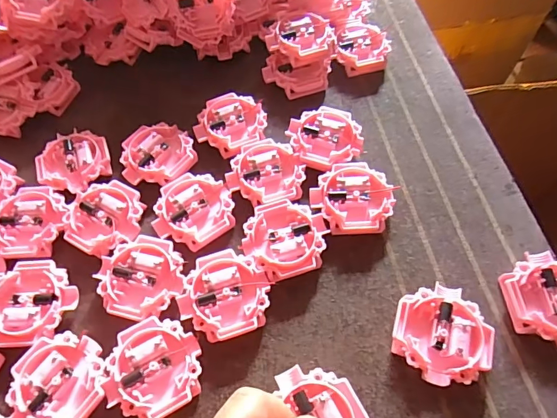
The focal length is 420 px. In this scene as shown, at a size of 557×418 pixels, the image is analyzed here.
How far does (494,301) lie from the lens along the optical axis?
0.263 m

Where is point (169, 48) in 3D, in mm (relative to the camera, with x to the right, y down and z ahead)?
(-98, -144, 369)

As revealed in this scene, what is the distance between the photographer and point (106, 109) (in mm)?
354

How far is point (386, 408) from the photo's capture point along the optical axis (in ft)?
0.765

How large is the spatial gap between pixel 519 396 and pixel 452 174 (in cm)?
14.7

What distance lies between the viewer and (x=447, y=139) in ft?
1.066

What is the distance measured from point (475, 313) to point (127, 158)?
0.250 meters

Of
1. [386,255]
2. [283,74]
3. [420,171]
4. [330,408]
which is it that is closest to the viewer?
[330,408]

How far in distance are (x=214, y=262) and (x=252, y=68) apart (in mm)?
189

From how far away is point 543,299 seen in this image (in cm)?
25.4

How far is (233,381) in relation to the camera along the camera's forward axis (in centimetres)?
23.9

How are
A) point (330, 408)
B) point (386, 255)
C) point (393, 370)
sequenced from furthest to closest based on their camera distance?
point (386, 255), point (393, 370), point (330, 408)

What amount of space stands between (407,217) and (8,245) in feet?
0.890

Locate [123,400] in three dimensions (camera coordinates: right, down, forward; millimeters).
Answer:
(-84, 104, 221)

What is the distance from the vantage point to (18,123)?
0.318m

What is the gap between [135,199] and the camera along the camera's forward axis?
0.929ft

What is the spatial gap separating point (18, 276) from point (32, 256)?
0.050 ft

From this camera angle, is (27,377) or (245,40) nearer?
(27,377)

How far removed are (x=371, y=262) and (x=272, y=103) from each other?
15.4cm

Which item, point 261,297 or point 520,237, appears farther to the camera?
point 520,237

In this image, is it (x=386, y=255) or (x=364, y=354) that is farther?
(x=386, y=255)

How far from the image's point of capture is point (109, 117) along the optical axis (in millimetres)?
352

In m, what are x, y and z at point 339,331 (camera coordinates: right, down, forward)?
(0.036, 0.074, 0.253)
